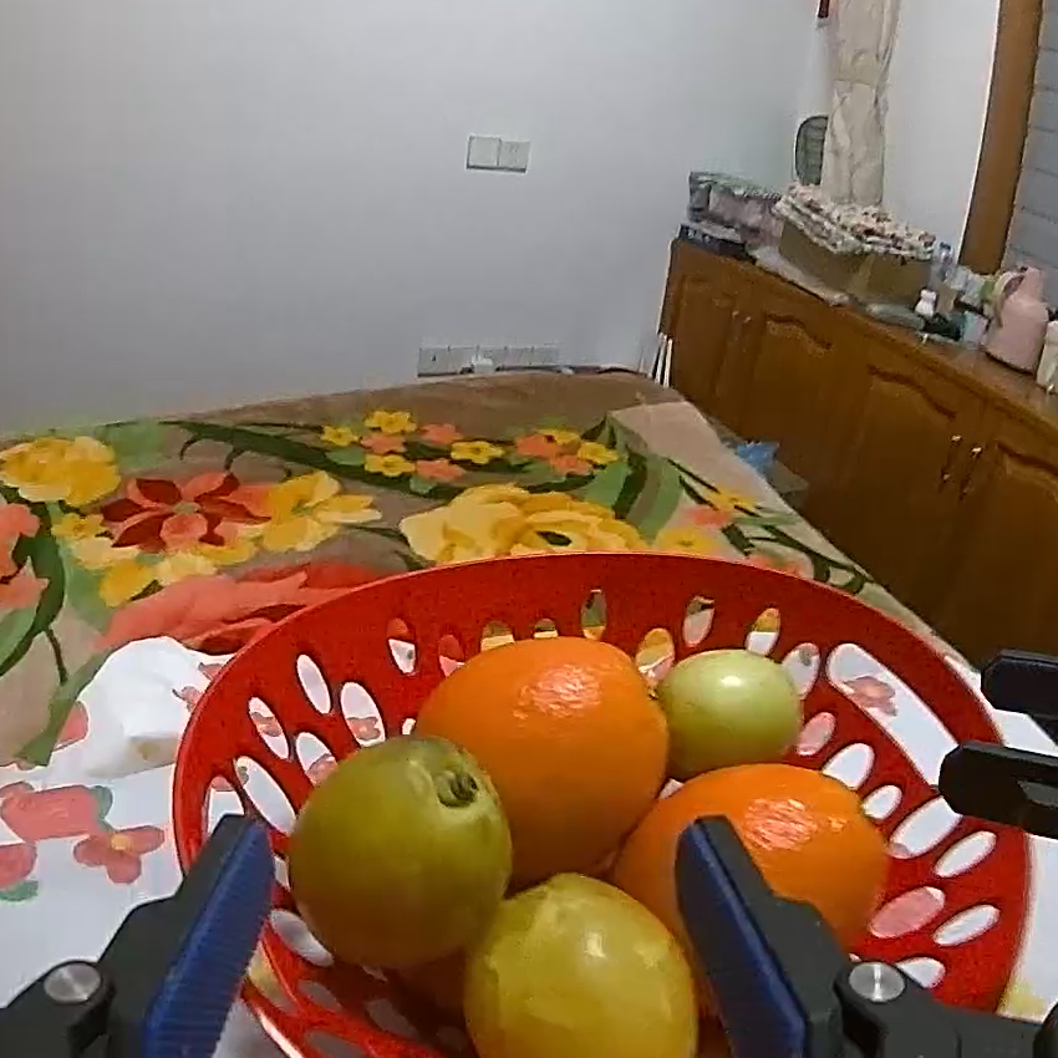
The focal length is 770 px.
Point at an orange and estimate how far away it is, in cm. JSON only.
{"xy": [564, 727], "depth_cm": 21.8}
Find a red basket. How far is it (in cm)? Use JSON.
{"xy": [336, 676], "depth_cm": 25.0}
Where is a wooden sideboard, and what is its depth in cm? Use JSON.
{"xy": [1007, 525], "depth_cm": 122.7}
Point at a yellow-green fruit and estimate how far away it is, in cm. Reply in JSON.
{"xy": [398, 856], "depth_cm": 16.3}
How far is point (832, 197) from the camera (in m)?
1.69
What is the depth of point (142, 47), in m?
1.26
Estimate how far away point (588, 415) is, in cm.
134.8
